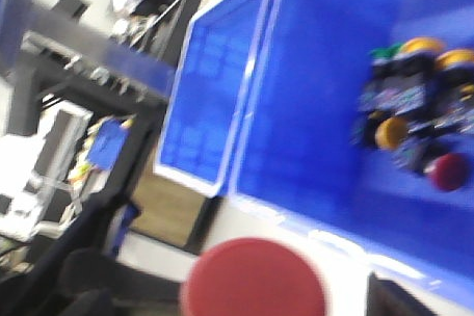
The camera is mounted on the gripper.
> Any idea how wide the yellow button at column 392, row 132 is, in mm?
Around 34 mm, I'd say.
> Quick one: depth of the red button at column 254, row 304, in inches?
It's 4.5 in away.
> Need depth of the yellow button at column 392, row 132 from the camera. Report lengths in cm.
About 56.5 cm from the camera.
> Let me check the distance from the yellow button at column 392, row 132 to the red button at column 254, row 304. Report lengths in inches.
About 19.2 in.
